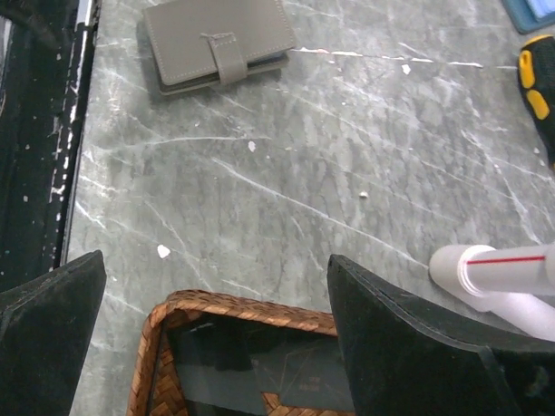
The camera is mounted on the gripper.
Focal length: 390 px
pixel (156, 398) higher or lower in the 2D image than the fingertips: Lower
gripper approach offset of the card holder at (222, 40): 20.7 cm
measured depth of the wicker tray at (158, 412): 28.3 cm
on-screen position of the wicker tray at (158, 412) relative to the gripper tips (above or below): Below
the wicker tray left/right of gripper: Left
